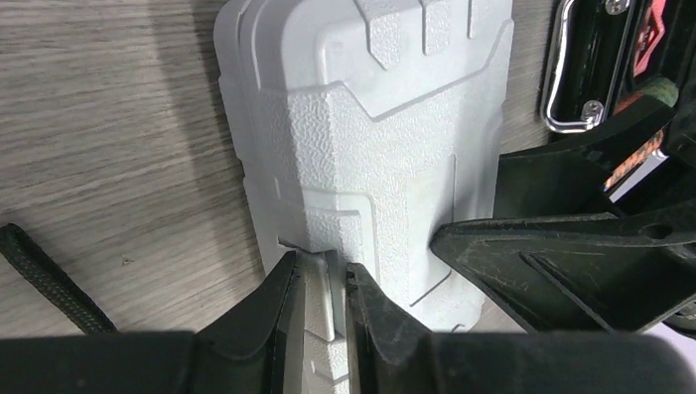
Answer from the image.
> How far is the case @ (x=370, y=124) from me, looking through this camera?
13.5 cm.
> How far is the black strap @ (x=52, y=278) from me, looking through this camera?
11.8 cm.
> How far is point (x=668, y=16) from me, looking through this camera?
43.4 cm.
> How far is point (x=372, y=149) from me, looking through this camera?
13.9 cm.
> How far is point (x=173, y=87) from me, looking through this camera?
13.5 cm.
